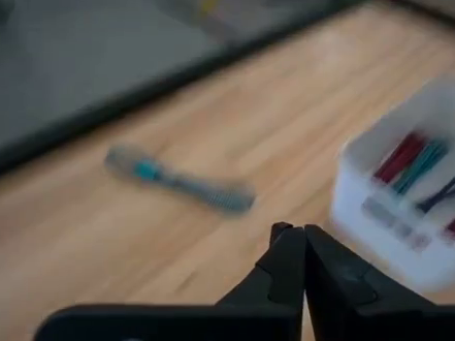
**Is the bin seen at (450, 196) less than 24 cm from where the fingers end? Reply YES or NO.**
NO

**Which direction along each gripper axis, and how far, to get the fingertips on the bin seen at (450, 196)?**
right by 17.9 cm, down by 8.1 cm and forward by 24.0 cm

